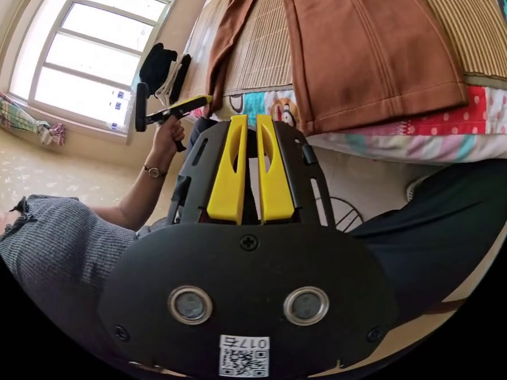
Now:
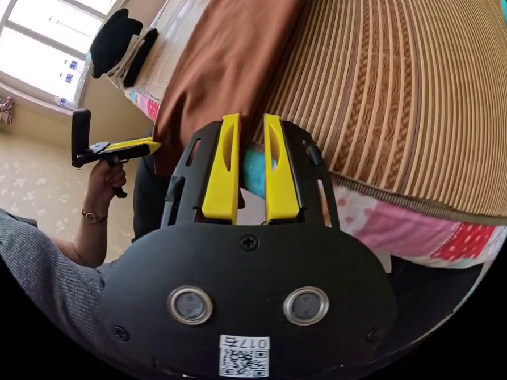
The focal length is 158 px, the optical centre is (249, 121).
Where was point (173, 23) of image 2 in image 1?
[200, 49]
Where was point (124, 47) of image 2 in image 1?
[166, 71]
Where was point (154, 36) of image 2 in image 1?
[188, 60]
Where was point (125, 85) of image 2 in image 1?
[171, 101]
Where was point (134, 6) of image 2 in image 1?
[165, 40]
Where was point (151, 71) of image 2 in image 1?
[191, 83]
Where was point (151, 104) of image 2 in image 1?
hidden
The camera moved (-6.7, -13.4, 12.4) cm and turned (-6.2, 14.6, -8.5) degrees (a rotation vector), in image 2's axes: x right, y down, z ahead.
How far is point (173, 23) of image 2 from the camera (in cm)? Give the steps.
Match in image 1: (200, 49)
Lens distortion: too large to triangulate
Depth ~ 55.7 cm
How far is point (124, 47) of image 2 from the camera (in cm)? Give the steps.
Match in image 1: (166, 71)
Lens distortion: too large to triangulate
Depth ~ 59.6 cm
